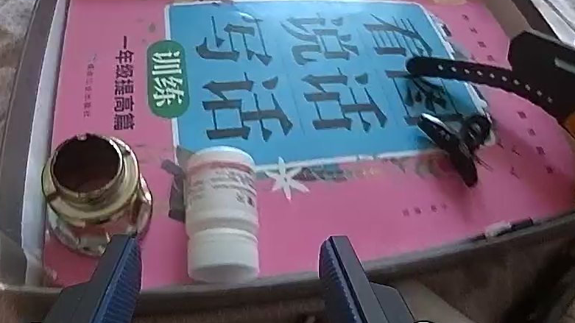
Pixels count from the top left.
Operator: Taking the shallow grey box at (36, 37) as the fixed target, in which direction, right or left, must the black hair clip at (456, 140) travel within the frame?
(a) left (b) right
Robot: a
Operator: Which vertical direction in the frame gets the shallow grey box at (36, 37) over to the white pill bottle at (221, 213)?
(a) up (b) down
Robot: b
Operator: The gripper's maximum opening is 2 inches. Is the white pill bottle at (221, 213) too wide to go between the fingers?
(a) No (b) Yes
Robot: a
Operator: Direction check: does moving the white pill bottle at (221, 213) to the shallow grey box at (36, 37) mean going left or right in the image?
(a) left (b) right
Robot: a
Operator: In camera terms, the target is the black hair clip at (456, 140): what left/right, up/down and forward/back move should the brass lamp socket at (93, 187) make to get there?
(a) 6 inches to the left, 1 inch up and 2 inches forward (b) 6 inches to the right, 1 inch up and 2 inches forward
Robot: b
